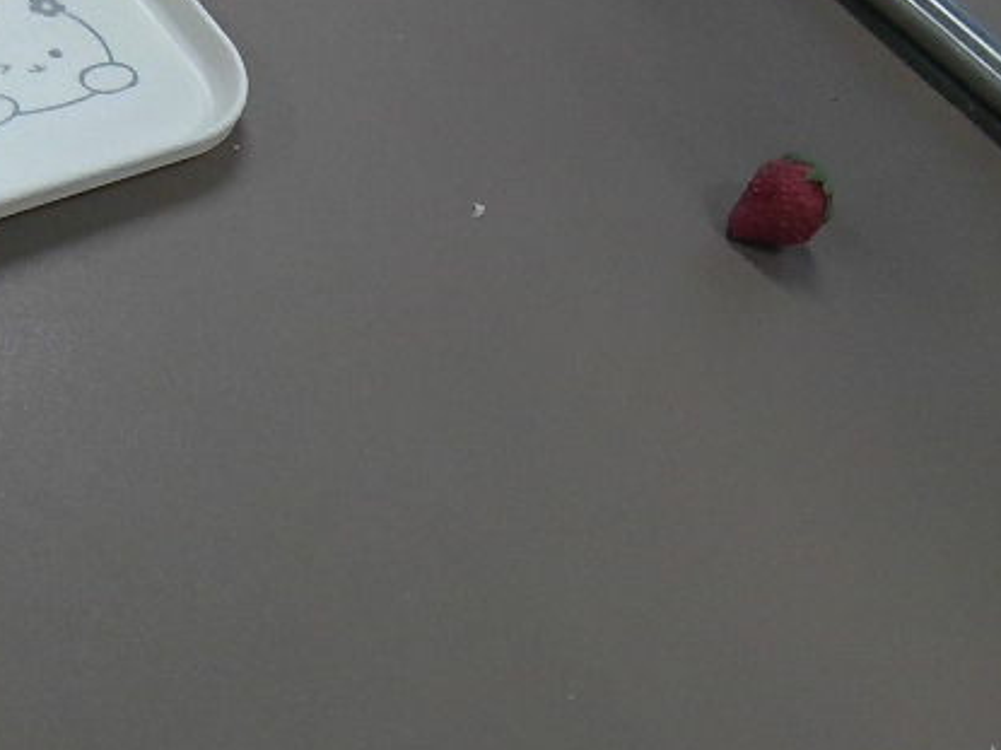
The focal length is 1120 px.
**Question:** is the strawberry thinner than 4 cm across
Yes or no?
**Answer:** Yes

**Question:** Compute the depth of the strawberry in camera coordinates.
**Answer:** 40.4 cm

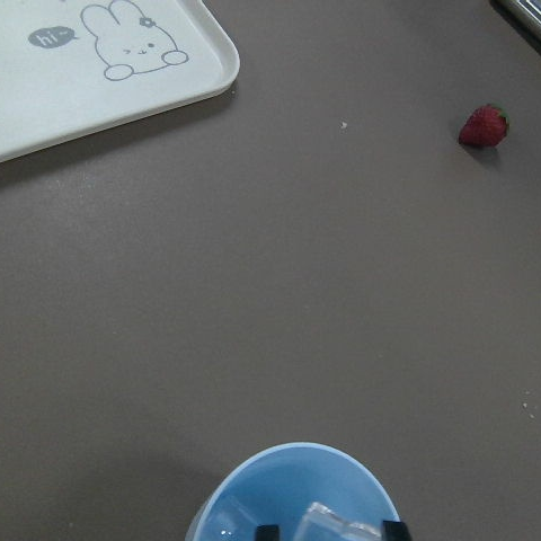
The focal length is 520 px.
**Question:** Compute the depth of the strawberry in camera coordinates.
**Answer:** 40.1 cm

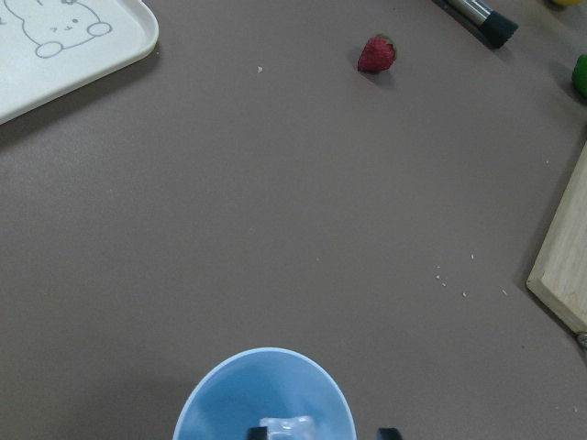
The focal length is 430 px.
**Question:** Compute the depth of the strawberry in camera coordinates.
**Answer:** 39.1 cm

